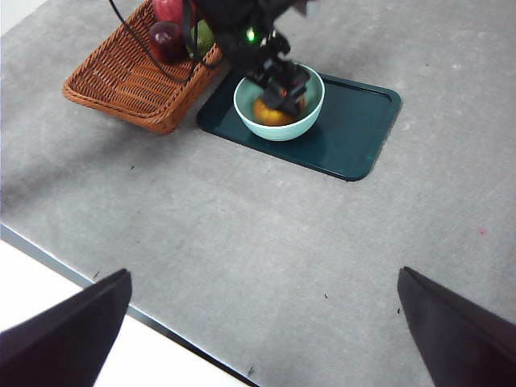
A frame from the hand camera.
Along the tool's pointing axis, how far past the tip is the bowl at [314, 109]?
Roughly 377 mm ahead of the tips.

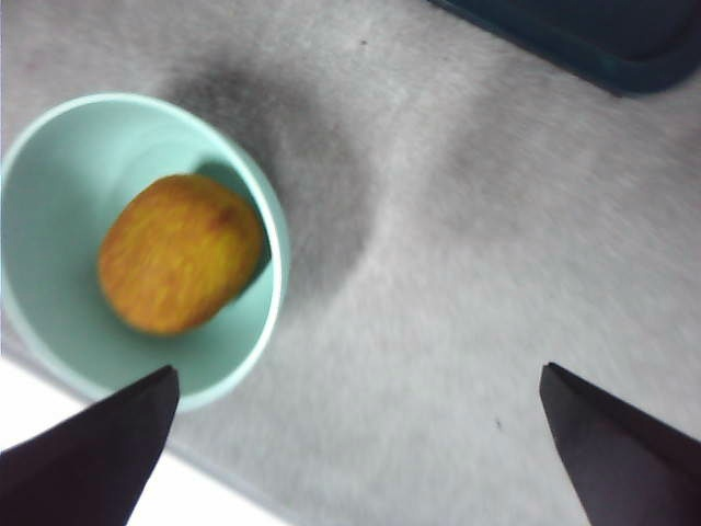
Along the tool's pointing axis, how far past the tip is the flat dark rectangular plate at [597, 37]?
Roughly 103 mm ahead of the tips.

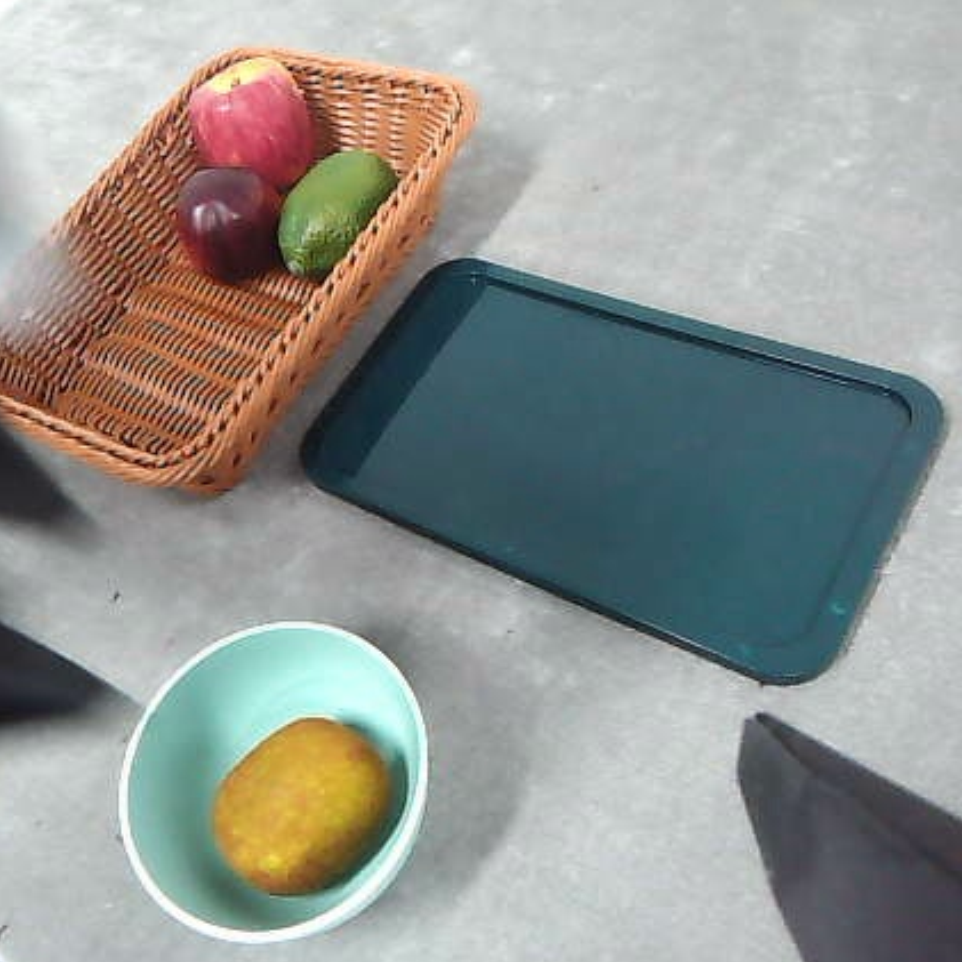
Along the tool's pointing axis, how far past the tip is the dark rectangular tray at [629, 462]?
Roughly 347 mm ahead of the tips.

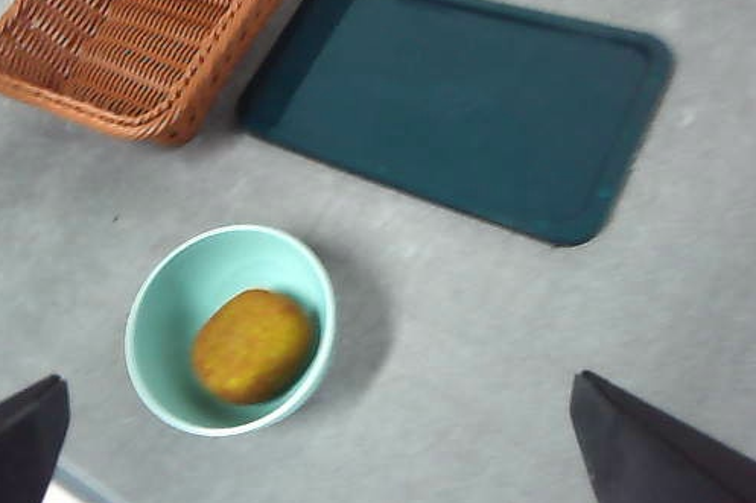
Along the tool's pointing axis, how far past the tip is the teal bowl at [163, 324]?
Roughly 257 mm ahead of the tips.

